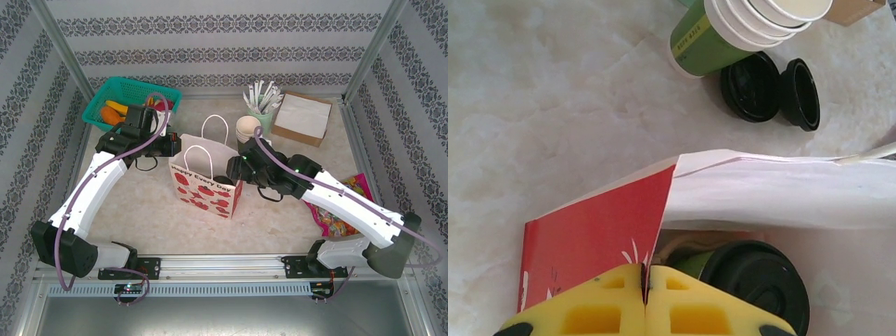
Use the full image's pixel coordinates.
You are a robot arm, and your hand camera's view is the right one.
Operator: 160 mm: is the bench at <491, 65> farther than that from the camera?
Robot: yes
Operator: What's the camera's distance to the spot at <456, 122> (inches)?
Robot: 11.5 in
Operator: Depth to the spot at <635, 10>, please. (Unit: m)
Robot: 0.393 m
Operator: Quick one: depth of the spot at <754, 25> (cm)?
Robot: 29.2 cm
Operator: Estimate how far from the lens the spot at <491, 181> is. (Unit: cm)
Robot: 29.9 cm
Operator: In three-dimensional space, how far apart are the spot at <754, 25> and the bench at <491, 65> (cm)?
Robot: 23.0 cm
